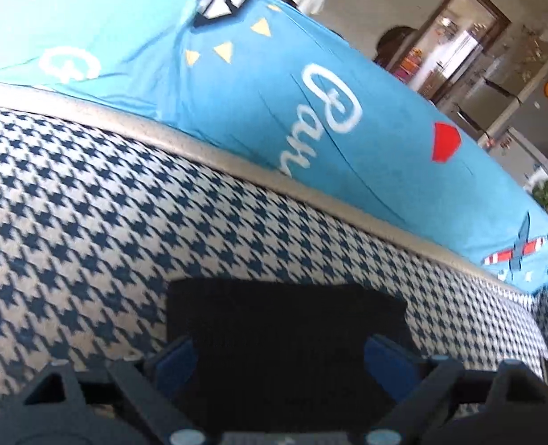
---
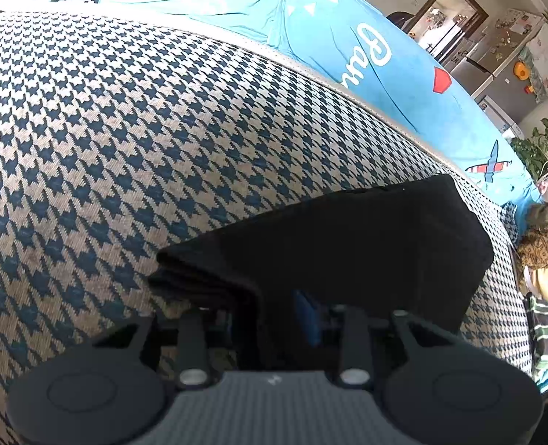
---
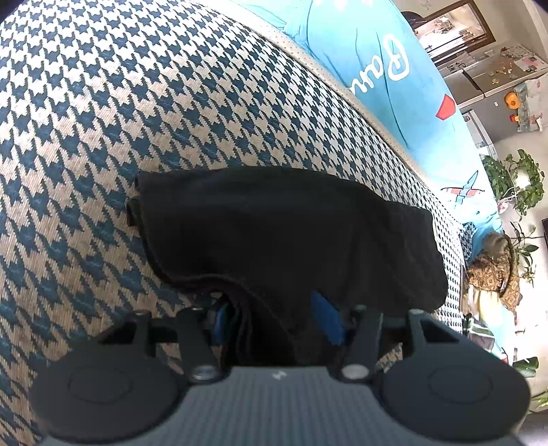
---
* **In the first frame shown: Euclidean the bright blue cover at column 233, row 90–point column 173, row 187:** 12.0 cm.
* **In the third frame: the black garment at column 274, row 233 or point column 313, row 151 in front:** The black garment at column 274, row 233.
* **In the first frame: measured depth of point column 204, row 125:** 31.2 cm.
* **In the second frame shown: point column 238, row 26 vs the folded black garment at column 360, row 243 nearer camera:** The folded black garment at column 360, row 243.
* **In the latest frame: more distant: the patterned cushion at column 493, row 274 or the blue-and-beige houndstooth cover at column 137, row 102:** The patterned cushion.
